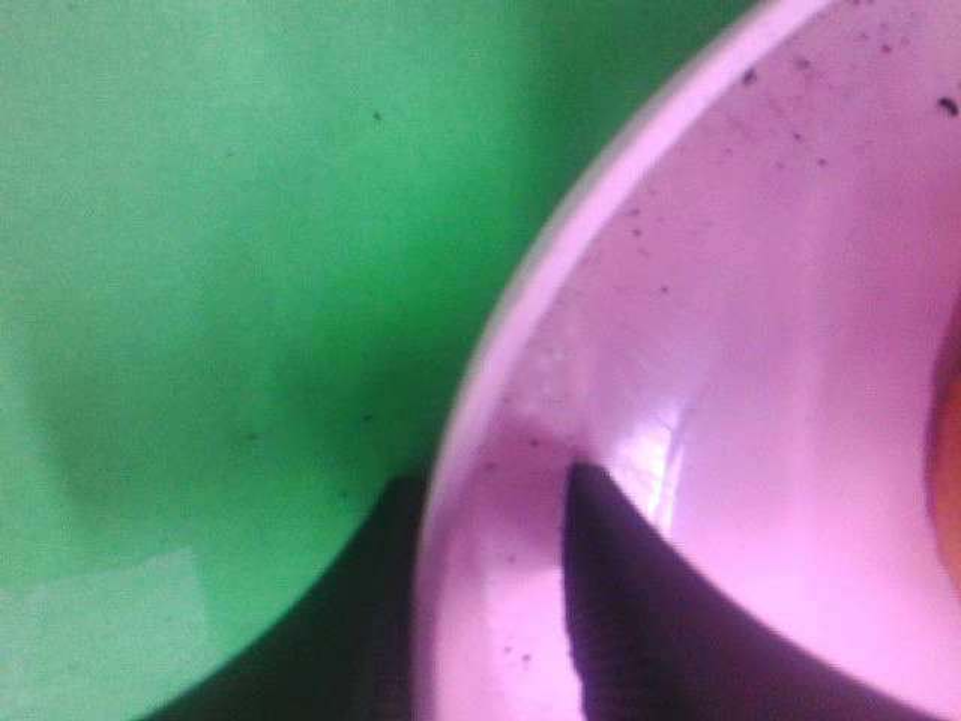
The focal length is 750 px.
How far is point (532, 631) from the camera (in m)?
0.12
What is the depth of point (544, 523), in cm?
12.0
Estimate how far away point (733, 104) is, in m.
0.10
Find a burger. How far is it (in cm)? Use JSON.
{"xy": [949, 452], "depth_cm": 12.7}
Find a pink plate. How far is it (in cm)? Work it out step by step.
Location: (751, 301)
Endpoints: (473, 360), (939, 360)
Span in pixels = 939 − 473 = 466 px
Actual span ≈ 7.6 cm
Distance from the camera = focal length × actual span ÷ span in pixels = 750 × 7.6 ÷ 466 = 12.2 cm
